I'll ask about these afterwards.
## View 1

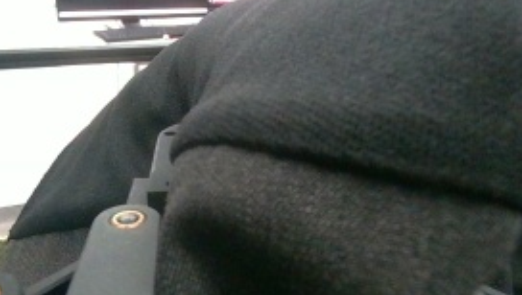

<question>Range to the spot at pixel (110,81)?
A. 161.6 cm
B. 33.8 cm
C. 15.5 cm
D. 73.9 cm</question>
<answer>A. 161.6 cm</answer>
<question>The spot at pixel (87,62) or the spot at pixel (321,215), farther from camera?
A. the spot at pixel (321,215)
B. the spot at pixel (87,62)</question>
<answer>B. the spot at pixel (87,62)</answer>
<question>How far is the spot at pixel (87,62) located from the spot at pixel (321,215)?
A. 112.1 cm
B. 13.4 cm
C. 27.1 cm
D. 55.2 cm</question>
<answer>A. 112.1 cm</answer>
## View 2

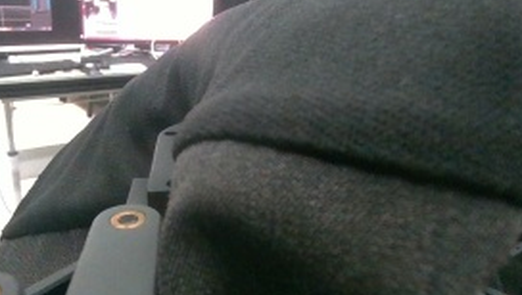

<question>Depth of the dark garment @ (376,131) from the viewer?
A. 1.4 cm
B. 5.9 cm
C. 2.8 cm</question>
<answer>B. 5.9 cm</answer>
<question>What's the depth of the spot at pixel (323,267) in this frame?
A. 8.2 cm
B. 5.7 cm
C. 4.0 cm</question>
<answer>B. 5.7 cm</answer>
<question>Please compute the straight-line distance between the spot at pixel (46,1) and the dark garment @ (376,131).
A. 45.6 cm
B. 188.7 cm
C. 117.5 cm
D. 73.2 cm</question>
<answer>B. 188.7 cm</answer>
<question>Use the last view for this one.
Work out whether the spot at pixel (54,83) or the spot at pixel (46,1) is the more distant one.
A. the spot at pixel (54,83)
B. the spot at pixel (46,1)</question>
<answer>B. the spot at pixel (46,1)</answer>
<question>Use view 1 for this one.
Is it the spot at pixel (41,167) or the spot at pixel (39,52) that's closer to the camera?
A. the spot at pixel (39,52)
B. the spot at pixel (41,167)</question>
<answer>A. the spot at pixel (39,52)</answer>
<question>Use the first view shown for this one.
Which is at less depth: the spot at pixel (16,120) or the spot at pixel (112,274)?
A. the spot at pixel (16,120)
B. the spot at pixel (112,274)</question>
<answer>B. the spot at pixel (112,274)</answer>
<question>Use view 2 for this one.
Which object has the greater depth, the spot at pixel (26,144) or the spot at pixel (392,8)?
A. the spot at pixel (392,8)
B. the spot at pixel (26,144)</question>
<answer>B. the spot at pixel (26,144)</answer>
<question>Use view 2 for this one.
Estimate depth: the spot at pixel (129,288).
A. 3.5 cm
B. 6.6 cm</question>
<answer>B. 6.6 cm</answer>
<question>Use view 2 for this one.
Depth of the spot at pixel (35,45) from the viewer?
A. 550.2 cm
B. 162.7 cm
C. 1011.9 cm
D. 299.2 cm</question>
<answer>B. 162.7 cm</answer>
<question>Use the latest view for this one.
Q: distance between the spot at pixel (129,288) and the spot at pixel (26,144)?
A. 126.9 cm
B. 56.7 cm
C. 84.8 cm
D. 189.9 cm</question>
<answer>D. 189.9 cm</answer>
